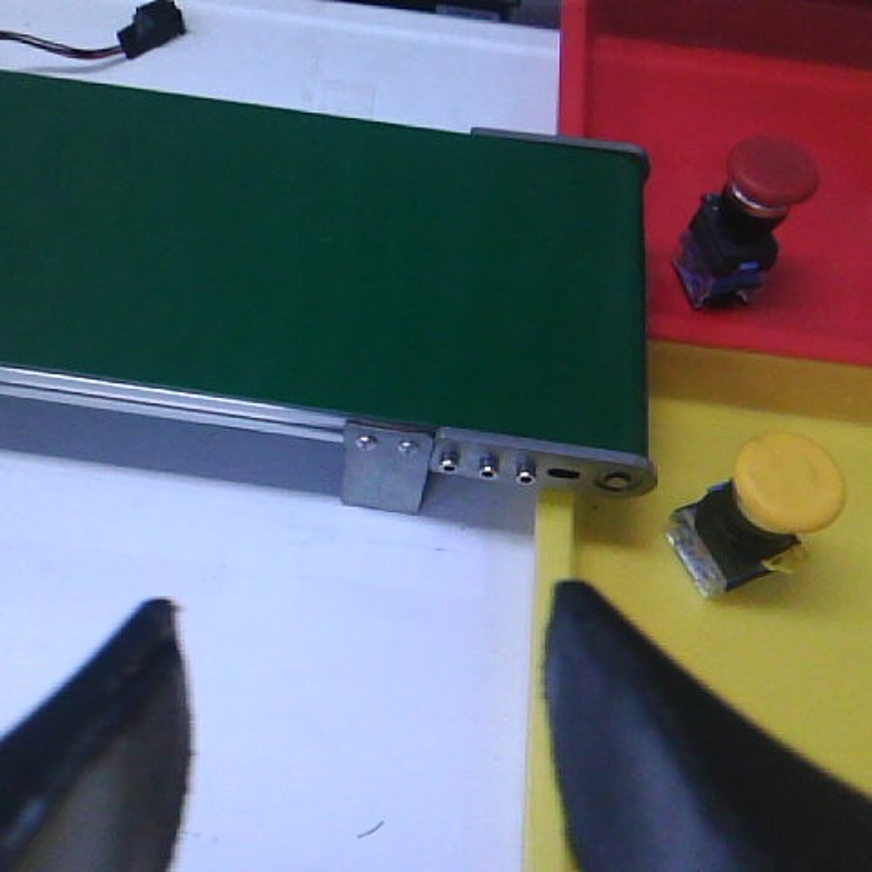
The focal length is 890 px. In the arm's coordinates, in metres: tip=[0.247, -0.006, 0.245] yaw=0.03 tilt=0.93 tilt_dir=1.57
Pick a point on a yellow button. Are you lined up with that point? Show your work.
Yellow button: at (789, 482)
Spot straight below the gripper: (352, 869)
Gap right in the picture ≈ 0.152 m
Gap up in the picture ≈ 0.112 m
Picture right, in the arm's axes = (cos(yaw), sin(yaw)) = (cos(0.03), sin(0.03)) = (1.000, 0.030)
Picture up, in the arm's axes = (-sin(yaw), cos(yaw)) = (-0.030, 1.000)
Move = gap right × picture right + gap up × picture up = 0.152 × (1.000, 0.030) + 0.112 × (-0.030, 1.000) = (0.149, 0.117) m
Goal = tip + move = (0.247, -0.006) + (0.149, 0.117) = (0.396, 0.111) m
Distance to move = √(0.149² + 0.117²) = 0.189 m
Lined up (within 0.02 m)? 0.189 ≥ 0.02, so no
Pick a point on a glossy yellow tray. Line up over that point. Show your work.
Glossy yellow tray: at (825, 653)
Spot straight below the gripper: (352, 869)
Gap right in the picture ≈ 0.188 m
Gap up in the picture ≈ 0.075 m
Picture right, in the arm's axes = (cos(yaw), sin(yaw)) = (cos(0.03), sin(0.03)) = (1.000, 0.030)
Picture up, in the arm's axes = (-sin(yaw), cos(yaw)) = (-0.030, 1.000)
Move = gap right × picture right + gap up × picture up = 0.188 × (1.000, 0.030) + 0.075 × (-0.030, 1.000) = (0.186, 0.081) m
Goal = tip + move = (0.247, -0.006) + (0.186, 0.081) = (0.433, 0.075) m
Distance to move = √(0.186² + 0.081²) = 0.203 m
Lined up before moving (within 0.02 m)? 0.203 ≥ 0.02, so no
